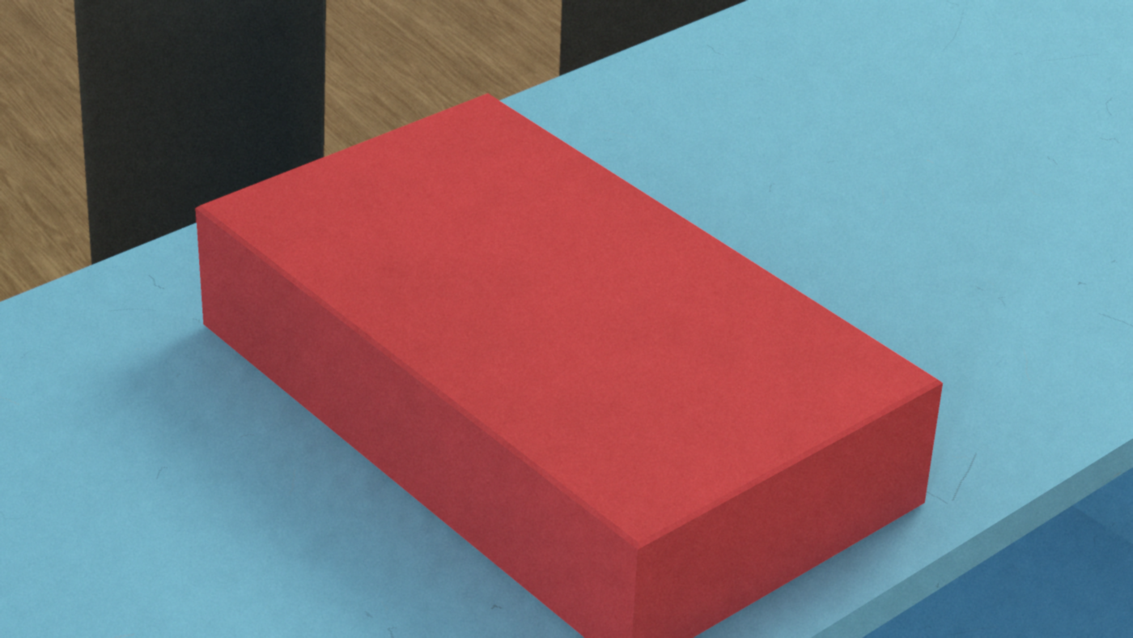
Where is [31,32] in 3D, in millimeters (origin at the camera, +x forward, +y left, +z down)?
(2939, 648, -347)

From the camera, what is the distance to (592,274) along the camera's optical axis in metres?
0.51

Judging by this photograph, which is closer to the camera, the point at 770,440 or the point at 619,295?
the point at 770,440

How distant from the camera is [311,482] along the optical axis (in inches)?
19.64

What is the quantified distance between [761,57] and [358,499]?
0.696ft

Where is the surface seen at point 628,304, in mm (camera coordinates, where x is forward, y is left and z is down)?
(498, -13, -3)

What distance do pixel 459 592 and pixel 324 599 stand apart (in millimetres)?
26

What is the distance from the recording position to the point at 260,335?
0.52 meters

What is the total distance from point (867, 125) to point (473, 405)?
194 mm

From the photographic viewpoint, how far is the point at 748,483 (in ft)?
1.48

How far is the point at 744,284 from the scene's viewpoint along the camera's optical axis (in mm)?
505

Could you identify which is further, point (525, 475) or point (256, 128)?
point (256, 128)

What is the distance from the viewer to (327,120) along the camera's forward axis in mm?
2793

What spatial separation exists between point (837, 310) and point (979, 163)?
0.08 m

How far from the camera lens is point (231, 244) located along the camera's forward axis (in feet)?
1.70

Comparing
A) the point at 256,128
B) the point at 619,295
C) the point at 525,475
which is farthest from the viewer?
the point at 256,128

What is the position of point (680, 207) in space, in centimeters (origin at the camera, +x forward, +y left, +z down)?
(58.9, -2.8, -2.7)

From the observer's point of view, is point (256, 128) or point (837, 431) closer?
point (837, 431)

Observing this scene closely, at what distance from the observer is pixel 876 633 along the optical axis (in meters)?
0.78

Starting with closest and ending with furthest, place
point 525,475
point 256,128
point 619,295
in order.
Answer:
point 525,475 → point 619,295 → point 256,128

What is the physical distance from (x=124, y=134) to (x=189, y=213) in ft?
0.11

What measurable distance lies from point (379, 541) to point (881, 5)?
26.6 cm

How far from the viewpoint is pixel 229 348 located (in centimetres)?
53.6
